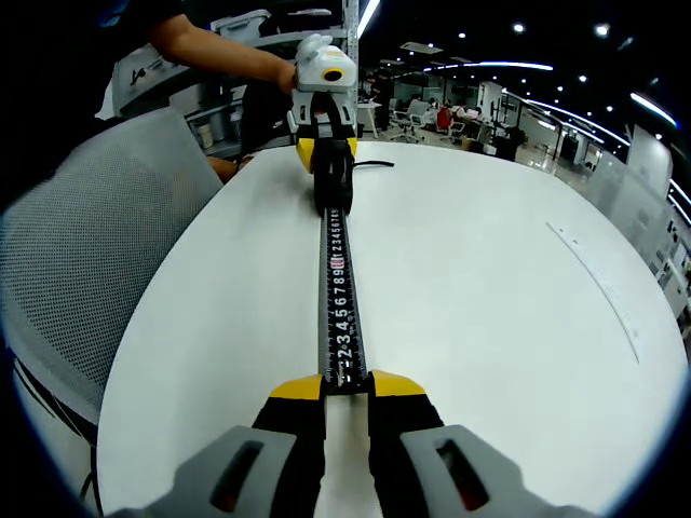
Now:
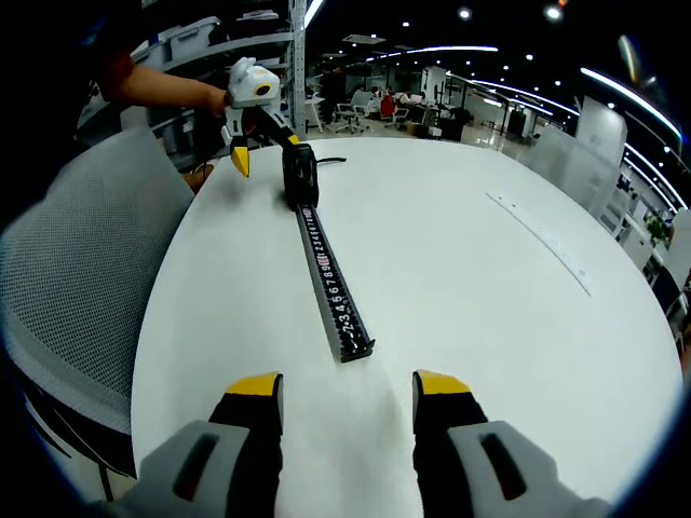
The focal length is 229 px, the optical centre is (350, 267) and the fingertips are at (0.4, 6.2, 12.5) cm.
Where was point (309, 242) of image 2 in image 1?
[326, 241]
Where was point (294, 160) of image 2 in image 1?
[324, 153]
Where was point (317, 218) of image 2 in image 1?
[344, 219]
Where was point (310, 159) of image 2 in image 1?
[344, 154]
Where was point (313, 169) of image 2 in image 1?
[348, 167]
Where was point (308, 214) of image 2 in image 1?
[335, 214]
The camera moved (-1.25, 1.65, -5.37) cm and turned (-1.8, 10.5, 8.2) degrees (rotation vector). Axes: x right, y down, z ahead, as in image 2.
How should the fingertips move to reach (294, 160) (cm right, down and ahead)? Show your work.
Same point in image 1: (324, 153)
Lens distortion: too large to triangulate
Depth by eye ≈ 27.3 cm
Right of the camera ≈ -7.4 cm
Down from the camera ≈ -14.2 cm
From the fingertips = (right, down, depth) - fingertips = (-7.4, -14.2, 27.3) - (0.4, 6.2, 12.5) = (-7.8, -20.4, 14.8) cm
Would the fingertips close on that exact spot? no
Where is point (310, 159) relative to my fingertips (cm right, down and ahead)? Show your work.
Same point in image 1: (344, 154)
Lens distortion: too large to triangulate
Depth by eye ≈ 27.8 cm
Right of the camera ≈ -5.3 cm
Down from the camera ≈ -14.4 cm
From the fingertips = (right, down, depth) - fingertips = (-5.3, -14.4, 27.8) - (0.4, 6.2, 12.5) = (-5.7, -20.6, 15.3) cm
Would the fingertips close on that exact spot? no
